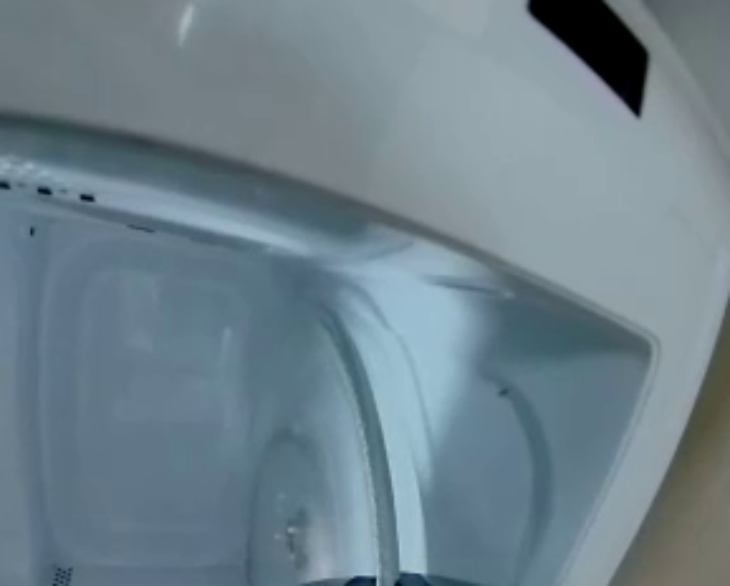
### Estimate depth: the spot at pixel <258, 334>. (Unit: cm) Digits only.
25.6

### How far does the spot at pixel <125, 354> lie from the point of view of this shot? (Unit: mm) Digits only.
240

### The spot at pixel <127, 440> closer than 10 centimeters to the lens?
Nope

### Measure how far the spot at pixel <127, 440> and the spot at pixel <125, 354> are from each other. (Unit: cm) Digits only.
6.4

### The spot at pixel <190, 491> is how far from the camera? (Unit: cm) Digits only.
25.4

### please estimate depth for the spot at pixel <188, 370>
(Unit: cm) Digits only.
25.4

